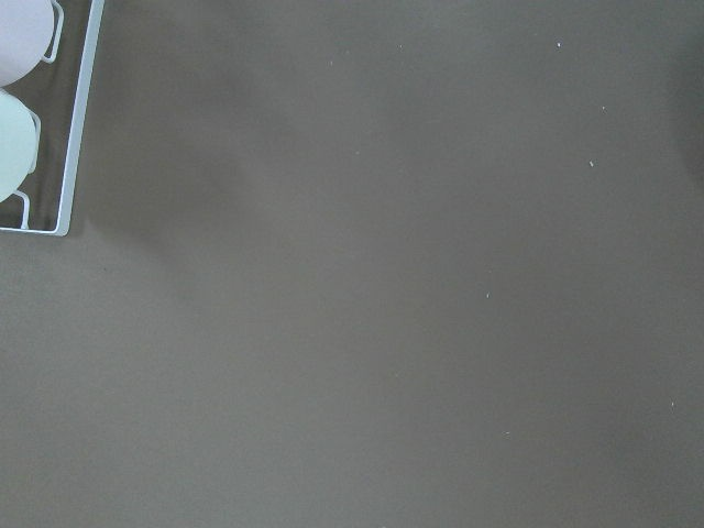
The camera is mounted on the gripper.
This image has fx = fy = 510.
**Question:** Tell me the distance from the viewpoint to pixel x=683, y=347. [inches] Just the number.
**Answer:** 14.9

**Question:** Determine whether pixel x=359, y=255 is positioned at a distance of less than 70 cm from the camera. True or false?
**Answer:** True.

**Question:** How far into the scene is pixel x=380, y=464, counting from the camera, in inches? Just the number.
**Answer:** 14.4

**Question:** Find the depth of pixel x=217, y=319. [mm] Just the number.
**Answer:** 373

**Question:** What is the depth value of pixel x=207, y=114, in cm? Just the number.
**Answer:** 38.7

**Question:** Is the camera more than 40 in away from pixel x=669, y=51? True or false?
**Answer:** False.

